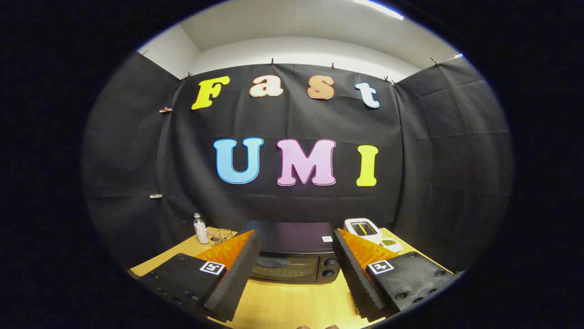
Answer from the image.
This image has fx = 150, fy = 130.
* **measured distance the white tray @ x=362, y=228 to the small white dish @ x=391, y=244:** 8.7 in
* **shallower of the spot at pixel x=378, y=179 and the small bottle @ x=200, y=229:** the small bottle @ x=200, y=229
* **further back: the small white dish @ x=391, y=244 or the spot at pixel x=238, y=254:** the small white dish @ x=391, y=244
